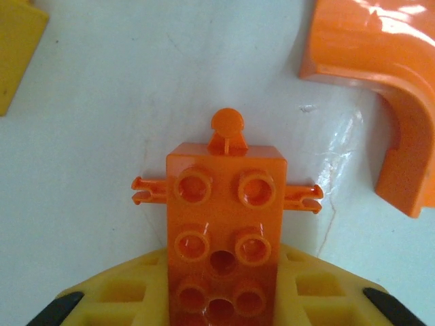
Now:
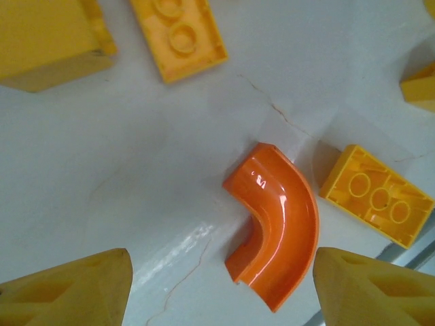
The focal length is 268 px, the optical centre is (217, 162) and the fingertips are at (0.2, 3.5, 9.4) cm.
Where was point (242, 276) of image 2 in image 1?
[424, 196]
